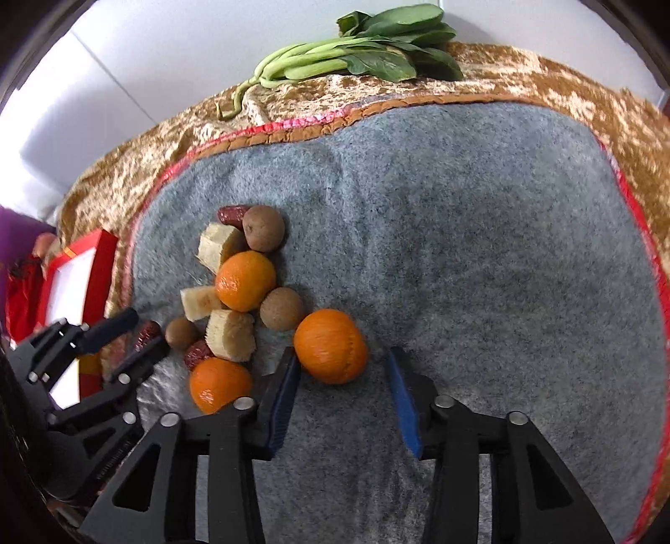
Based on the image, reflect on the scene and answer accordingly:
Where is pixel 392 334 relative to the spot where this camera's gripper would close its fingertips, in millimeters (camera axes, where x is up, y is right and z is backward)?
(14, 23, 11)

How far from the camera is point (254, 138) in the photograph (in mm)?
159

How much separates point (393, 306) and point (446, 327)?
27 mm

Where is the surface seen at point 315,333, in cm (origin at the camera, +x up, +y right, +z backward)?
(-1.9, -1.1, -10.5)

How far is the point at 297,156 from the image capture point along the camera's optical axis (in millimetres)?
145

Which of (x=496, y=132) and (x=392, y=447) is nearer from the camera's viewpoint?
(x=392, y=447)

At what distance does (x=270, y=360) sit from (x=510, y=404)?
12.1 cm

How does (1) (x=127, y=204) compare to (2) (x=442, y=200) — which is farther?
(1) (x=127, y=204)

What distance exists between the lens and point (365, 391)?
0.112m

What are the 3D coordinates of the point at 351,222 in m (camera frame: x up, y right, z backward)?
(0.034, 0.005, -0.132)

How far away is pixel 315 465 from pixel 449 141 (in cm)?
18.4

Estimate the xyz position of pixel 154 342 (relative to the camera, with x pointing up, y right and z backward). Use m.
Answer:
(-0.037, -0.126, -0.136)

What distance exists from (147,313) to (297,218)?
14.0 centimetres

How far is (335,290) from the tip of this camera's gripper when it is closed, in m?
0.035

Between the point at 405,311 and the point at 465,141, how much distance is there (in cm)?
10.6

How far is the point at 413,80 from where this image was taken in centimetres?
16.1

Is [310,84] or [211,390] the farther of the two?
[310,84]

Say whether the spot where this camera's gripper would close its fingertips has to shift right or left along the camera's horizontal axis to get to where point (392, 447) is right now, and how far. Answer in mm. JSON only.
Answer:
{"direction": "right", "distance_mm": 21}

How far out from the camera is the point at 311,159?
142 mm

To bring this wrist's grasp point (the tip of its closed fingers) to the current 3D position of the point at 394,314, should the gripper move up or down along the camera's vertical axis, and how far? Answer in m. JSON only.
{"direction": "up", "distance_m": 0.024}

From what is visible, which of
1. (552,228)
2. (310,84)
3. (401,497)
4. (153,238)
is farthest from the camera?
(310,84)

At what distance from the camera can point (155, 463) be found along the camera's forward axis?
0.048m

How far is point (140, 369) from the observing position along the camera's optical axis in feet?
0.389

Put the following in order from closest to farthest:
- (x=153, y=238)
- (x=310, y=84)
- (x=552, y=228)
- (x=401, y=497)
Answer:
(x=401, y=497), (x=552, y=228), (x=153, y=238), (x=310, y=84)

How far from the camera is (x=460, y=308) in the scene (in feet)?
0.370

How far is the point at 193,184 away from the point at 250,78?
6.07 inches

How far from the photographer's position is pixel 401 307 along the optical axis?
0.120 m
